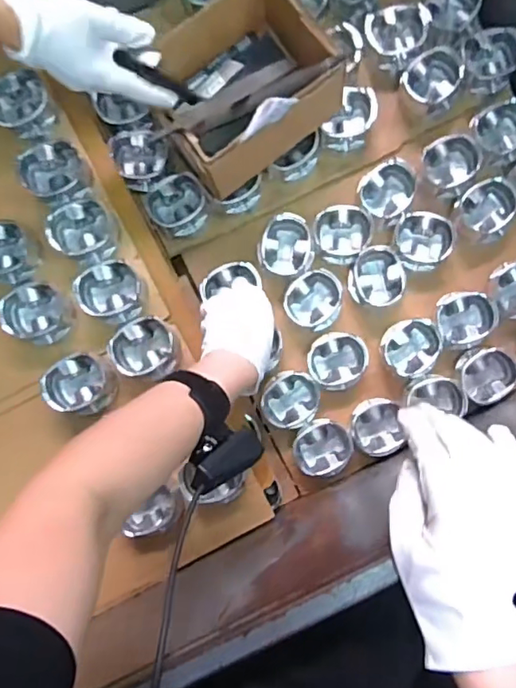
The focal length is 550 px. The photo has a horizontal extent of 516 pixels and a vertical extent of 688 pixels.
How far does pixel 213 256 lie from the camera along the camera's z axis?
78.2 cm

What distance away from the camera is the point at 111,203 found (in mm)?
722

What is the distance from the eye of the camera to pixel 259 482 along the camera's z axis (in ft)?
2.200

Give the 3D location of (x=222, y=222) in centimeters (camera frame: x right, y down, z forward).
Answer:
(-4.6, -16.2, 77.0)

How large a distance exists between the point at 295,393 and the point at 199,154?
313mm

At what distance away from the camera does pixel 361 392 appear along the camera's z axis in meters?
0.729

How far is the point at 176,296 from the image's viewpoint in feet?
2.345

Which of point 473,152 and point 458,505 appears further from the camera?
point 473,152

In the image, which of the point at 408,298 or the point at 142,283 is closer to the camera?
the point at 142,283

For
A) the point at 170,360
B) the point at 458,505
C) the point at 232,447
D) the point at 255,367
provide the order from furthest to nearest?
the point at 170,360, the point at 255,367, the point at 232,447, the point at 458,505

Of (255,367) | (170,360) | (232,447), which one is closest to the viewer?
(232,447)

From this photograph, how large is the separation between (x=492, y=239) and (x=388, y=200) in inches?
5.72

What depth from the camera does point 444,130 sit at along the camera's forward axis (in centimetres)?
77.2

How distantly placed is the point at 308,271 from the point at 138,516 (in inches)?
14.72

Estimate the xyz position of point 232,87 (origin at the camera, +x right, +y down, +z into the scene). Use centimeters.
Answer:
(-2.9, -30.8, 70.7)

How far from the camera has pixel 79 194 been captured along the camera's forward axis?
2.299ft

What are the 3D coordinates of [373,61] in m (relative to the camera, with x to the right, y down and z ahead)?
(0.155, -0.368, 0.754)

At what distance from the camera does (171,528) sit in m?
0.645

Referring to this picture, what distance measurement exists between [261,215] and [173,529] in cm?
43.2

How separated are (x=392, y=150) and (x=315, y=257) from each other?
0.627 ft

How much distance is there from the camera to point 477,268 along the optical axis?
0.735 metres

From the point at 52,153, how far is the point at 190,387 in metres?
0.390

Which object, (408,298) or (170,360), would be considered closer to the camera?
(170,360)
